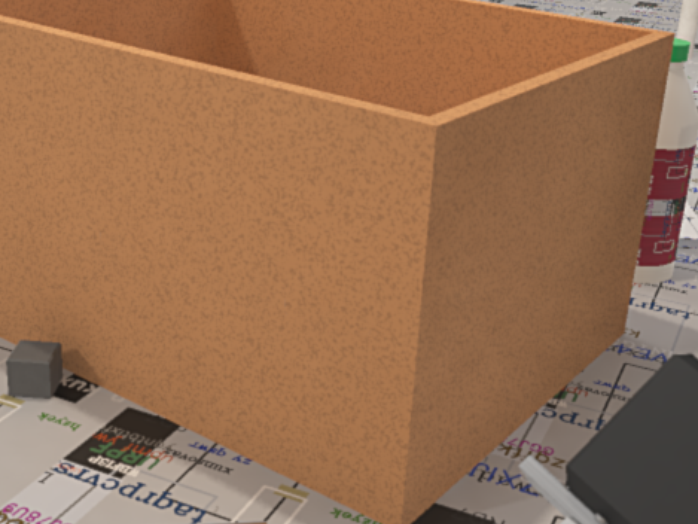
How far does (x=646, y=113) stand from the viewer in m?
0.707

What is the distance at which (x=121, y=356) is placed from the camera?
0.665 metres

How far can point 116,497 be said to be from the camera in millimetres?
582

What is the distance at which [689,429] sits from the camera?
35.2cm

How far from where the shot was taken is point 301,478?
0.602 metres

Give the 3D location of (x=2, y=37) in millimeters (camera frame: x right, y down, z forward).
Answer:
(-208, -134, 641)

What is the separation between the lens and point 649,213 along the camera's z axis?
0.858 metres

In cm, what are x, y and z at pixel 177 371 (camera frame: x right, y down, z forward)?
(-10.1, 6.4, 63.7)

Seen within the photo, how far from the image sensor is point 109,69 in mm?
595

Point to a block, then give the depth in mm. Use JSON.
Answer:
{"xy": [34, 369], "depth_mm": 660}

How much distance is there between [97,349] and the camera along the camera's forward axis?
677mm
